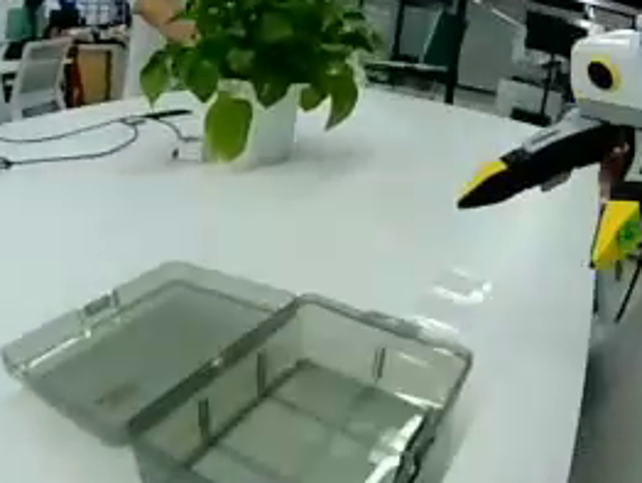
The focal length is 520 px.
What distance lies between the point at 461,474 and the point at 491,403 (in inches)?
2.85

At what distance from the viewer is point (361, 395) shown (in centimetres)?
31.1

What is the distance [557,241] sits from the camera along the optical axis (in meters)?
0.621

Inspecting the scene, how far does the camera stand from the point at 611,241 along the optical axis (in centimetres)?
27.5

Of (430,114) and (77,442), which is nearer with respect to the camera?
(77,442)

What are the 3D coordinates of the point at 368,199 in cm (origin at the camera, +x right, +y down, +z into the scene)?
(6.2, -5.5, 67.7)

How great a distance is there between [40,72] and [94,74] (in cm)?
175.8

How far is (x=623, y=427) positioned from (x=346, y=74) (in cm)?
59.7

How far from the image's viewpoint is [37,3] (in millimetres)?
3081

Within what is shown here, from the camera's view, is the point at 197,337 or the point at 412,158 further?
the point at 412,158

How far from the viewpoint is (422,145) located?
106.7cm

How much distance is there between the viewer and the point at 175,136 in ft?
3.016

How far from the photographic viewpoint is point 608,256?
0.275 metres

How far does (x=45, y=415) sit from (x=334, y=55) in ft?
1.955

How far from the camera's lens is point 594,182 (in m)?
1.012

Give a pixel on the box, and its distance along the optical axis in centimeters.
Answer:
(265, 410), 29.2 centimeters

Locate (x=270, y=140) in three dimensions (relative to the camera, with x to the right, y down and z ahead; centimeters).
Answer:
(-7.6, -15.2, 76.9)

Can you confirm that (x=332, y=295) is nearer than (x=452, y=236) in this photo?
Yes
